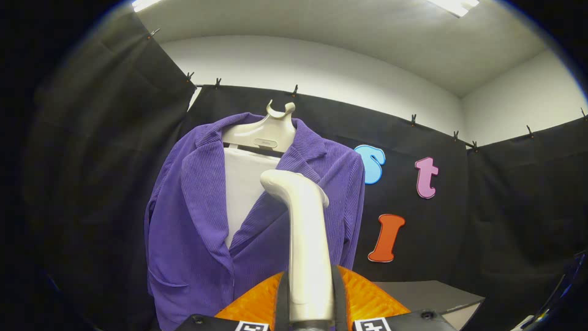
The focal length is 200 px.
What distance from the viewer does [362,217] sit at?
3.211 ft

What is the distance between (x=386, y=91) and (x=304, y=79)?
34.45 inches

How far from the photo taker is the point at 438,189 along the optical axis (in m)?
1.006

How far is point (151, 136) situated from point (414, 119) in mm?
1662

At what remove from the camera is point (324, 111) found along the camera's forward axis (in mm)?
1225

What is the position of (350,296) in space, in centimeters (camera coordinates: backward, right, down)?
(-8.1, 2.8, 7.9)

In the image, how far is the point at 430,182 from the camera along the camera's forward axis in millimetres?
1025

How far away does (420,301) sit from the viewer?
395 millimetres

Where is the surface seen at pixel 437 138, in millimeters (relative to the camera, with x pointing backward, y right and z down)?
(-1137, 988, -250)

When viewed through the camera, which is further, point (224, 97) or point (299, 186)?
point (224, 97)

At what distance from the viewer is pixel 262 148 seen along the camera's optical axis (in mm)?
403

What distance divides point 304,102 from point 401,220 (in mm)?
1017

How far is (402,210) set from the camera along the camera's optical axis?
981 mm

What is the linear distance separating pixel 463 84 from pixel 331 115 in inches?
86.09

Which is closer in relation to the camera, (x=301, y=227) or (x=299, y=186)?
(x=301, y=227)

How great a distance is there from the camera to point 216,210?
1.079 feet

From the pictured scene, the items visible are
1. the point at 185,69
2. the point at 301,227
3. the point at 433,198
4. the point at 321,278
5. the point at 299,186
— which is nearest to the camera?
the point at 321,278

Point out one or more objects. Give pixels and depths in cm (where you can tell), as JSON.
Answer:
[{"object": "purple jacket", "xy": [192, 236], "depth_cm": 31.1}, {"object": "dark side curtain", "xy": [106, 175]}, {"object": "white panel", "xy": [241, 187], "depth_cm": 36.4}, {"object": "black cloth wall", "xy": [523, 205]}, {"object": "steamer", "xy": [306, 248], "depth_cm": 12.0}, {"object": "grey table", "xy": [437, 297], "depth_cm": 40.9}]
